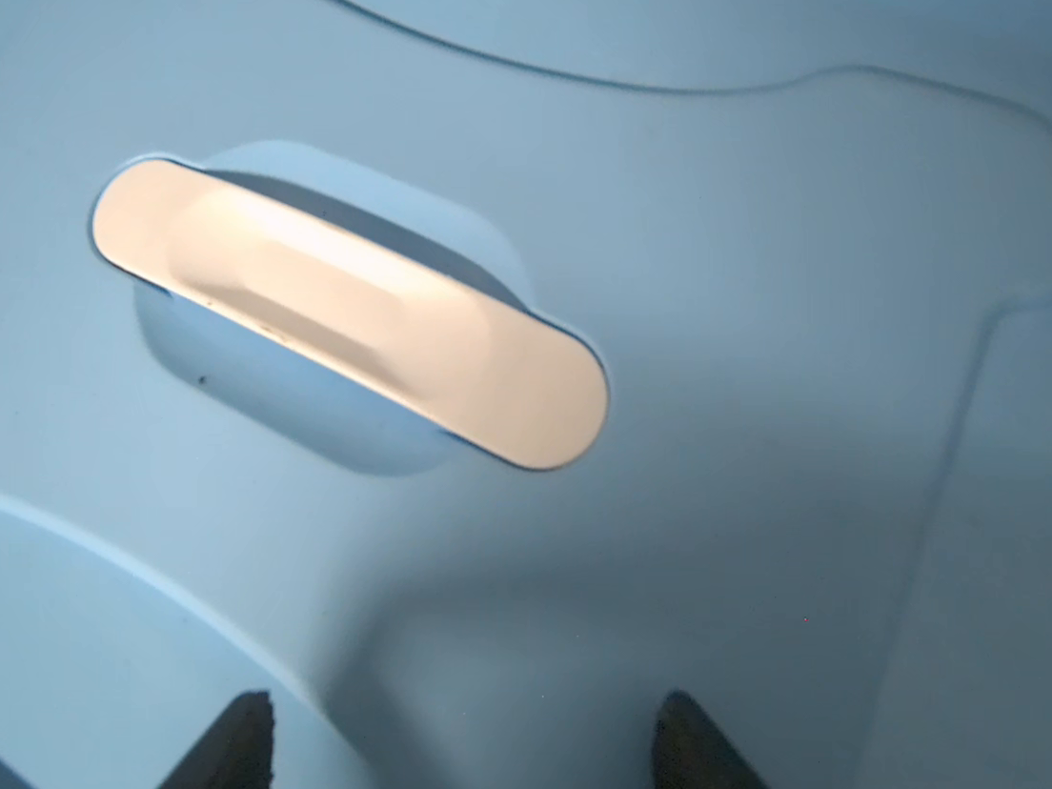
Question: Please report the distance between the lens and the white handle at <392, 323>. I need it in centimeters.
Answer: 11.8

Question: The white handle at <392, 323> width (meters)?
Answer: 0.024

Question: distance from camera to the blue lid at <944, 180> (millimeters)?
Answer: 110

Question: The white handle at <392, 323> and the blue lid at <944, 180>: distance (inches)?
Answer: 3.9

